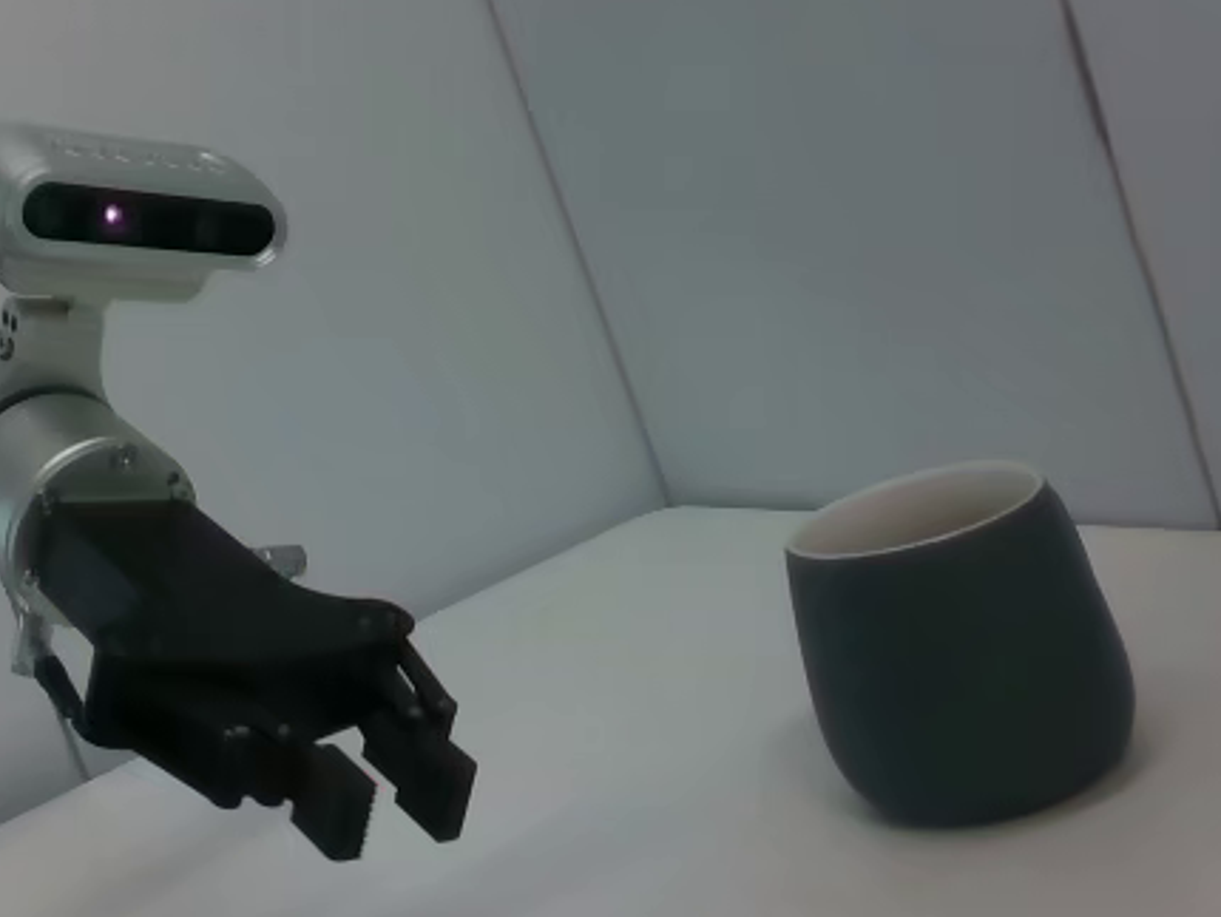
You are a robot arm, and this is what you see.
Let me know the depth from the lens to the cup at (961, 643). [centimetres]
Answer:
49.8 cm
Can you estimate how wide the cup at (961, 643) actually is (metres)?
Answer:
0.089 m
